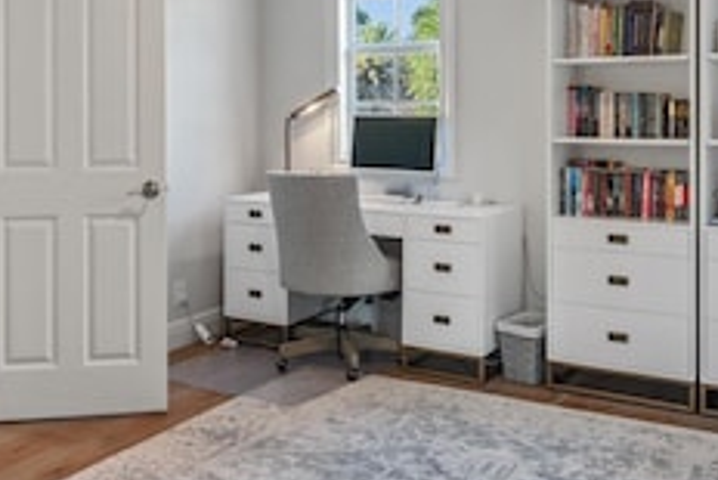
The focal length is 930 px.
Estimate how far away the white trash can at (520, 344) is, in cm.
402.0
